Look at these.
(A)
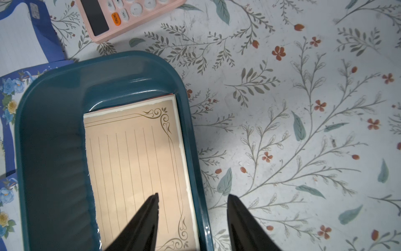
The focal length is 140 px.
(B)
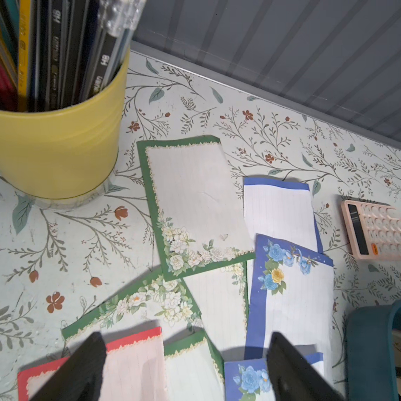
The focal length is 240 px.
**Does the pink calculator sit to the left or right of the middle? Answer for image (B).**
Right.

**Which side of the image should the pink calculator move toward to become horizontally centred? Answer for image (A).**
Right.

